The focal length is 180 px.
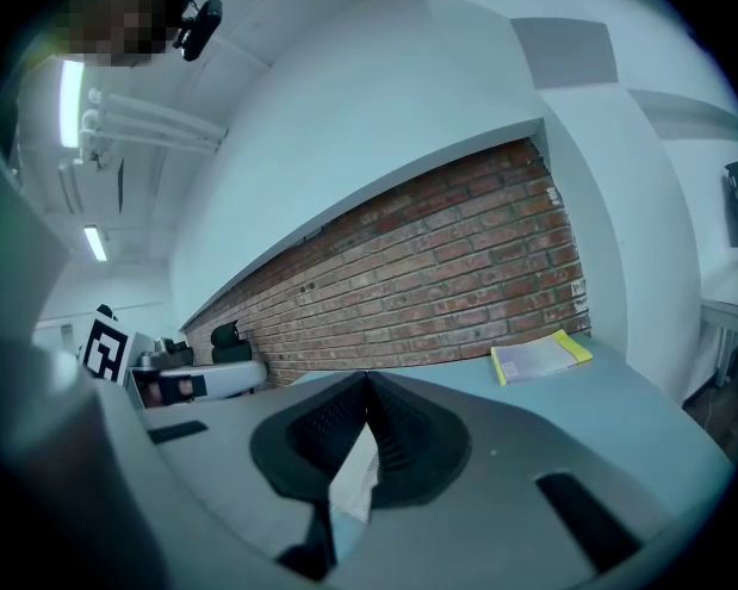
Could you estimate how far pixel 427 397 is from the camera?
72 mm

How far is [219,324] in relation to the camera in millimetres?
1578

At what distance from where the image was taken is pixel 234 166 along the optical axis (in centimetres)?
92.7

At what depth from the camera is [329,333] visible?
84.5 cm

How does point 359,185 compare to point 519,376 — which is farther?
point 359,185

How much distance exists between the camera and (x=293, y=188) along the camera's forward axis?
664 mm

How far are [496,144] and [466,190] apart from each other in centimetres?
18.2

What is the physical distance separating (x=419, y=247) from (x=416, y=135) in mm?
365

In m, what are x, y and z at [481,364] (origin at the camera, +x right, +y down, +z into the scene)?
(0.362, 0.228, 0.512)

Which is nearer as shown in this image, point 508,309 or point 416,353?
point 508,309

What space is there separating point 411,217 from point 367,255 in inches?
8.78

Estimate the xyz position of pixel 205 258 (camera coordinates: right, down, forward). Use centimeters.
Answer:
(-146.7, -31.4, 127.6)

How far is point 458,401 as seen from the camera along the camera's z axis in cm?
6.6

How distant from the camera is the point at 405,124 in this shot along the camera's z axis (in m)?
0.42

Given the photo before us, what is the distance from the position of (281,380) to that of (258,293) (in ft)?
2.02

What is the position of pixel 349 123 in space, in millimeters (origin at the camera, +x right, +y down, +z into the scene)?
(-73, -635, 506)

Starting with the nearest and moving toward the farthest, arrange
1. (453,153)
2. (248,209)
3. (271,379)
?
(453,153), (248,209), (271,379)

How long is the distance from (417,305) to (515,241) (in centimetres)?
39.3

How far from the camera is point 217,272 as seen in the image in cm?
114.3

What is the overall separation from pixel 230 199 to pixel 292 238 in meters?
0.74

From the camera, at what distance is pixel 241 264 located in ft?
3.05

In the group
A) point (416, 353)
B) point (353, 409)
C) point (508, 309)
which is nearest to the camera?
point (353, 409)

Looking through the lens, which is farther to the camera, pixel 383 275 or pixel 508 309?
pixel 383 275
